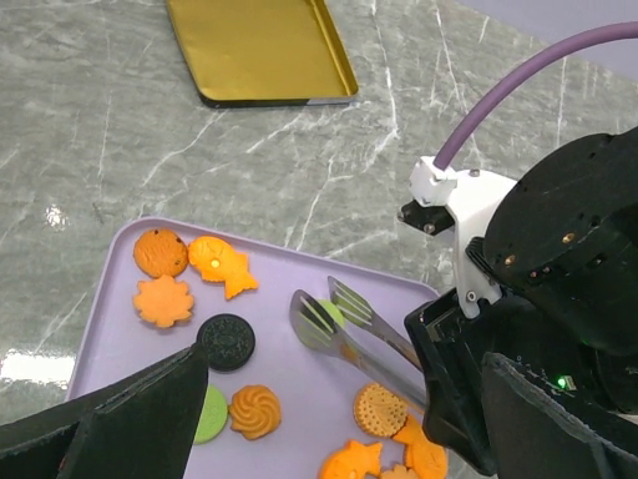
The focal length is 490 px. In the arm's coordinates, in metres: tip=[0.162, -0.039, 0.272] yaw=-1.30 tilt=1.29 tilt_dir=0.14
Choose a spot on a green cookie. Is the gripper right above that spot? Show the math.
Green cookie: pixel (216, 411)
Where the gripper would land: (214, 441)
Offset right in the image ≈ -0.003 m
Offset up in the image ≈ 0.020 m
Image right, in the arm's axes = (cos(yaw), sin(yaw)) = (cos(-1.30), sin(-1.30)) = (0.267, -0.964)
Image up, in the arm's axes = (-sin(yaw), cos(yaw)) = (0.964, 0.267)
Move = offset right × image right + offset up × image up = -0.003 × (0.267, -0.964) + 0.020 × (0.964, 0.267) = (0.018, 0.008) m
Target = tip + move = (0.162, -0.039) + (0.018, 0.008) = (0.180, -0.031) m
Length of the move = √(0.018² + 0.008²) = 0.01970 m
Lined up (within 0.02 m)? 0.01970 < 0.02, so yes
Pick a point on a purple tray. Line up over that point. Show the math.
Purple tray: pixel (237, 477)
Where the gripper would land: (214, 441)
Offset right in the image ≈ 0.020 m
Offset up in the image ≈ -0.025 m
Image right, in the arm's axes = (cos(yaw), sin(yaw)) = (cos(-1.30), sin(-1.30)) = (0.267, -0.964)
Image up, in the arm's axes = (-sin(yaw), cos(yaw)) = (0.964, 0.267)
Move = offset right × image right + offset up × image up = 0.020 × (0.267, -0.964) + (-0.025) × (0.964, 0.267) = (-0.019, -0.026) m
Target = tip + move = (0.162, -0.039) + (-0.019, -0.026) = (0.143, -0.065) m
Length of the move = √((-0.019)² + (-0.026)²) = 0.032 m
Lined up already (within 0.02 m)? 0.032 ≥ 0.02, so no
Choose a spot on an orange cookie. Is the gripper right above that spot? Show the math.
Orange cookie: pixel (160, 250)
Where the gripper would land: (214, 441)
Offset right in the image ≈ -0.063 m
Offset up in the image ≈ 0.143 m
Image right, in the arm's axes = (cos(yaw), sin(yaw)) = (cos(-1.30), sin(-1.30)) = (0.267, -0.964)
Image up, in the arm's axes = (-sin(yaw), cos(yaw)) = (0.964, 0.267)
Move = offset right × image right + offset up × image up = -0.063 × (0.267, -0.964) + 0.143 × (0.964, 0.267) = (0.121, 0.099) m
Target = tip + move = (0.162, -0.039) + (0.121, 0.099) = (0.283, 0.060) m
Length of the move = √(0.121² + 0.099²) = 0.156 m
Lined up (within 0.02 m)? 0.156 ≥ 0.02, so no
